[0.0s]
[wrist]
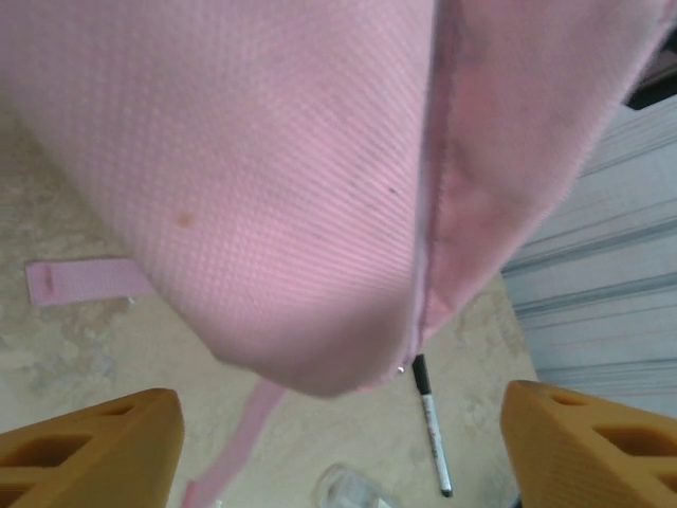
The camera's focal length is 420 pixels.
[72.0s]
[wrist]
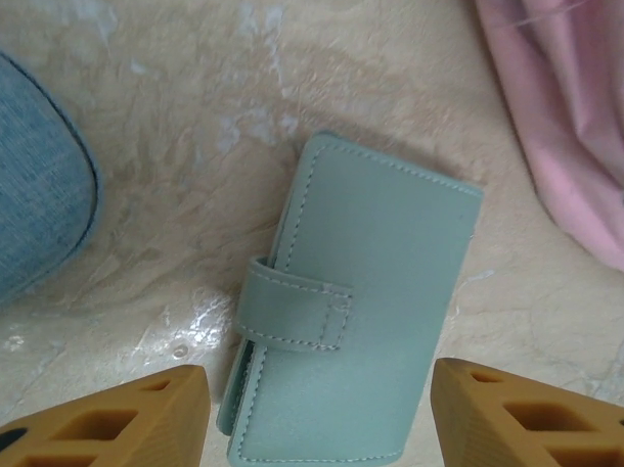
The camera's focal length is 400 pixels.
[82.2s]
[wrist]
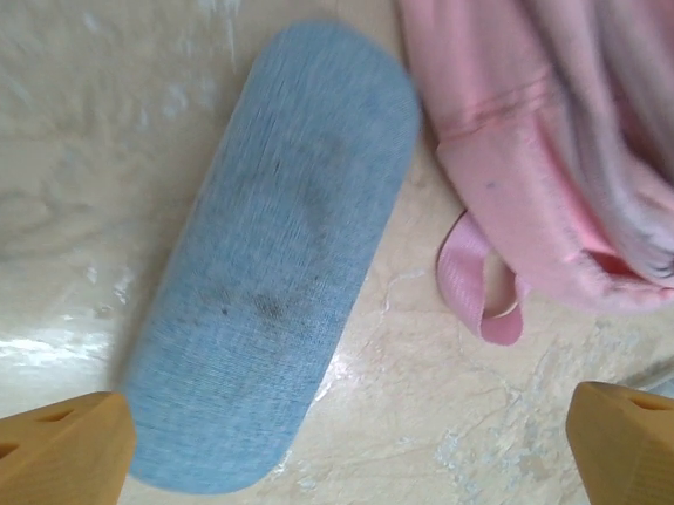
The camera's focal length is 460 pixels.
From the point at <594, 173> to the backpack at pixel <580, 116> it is 2.1 centimetres.
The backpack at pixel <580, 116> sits 15.2 centimetres from the camera.
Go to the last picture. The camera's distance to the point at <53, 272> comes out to 14.1 centimetres.
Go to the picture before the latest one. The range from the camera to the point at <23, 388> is 11.6 centimetres.
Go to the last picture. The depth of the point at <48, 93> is 13.1 centimetres.
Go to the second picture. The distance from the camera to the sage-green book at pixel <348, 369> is 12.8 centimetres.
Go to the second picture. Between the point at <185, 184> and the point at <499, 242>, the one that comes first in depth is the point at <185, 184>.
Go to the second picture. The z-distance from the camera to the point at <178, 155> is 12.1 centimetres.
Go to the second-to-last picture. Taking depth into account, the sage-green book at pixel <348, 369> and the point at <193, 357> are 5.1 centimetres apart.
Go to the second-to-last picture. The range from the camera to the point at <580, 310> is 20.0 centimetres.
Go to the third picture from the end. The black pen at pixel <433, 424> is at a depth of 43.5 centimetres.
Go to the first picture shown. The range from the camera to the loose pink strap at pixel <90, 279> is 26.2 centimetres.
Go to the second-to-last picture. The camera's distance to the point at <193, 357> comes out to 13.3 centimetres.
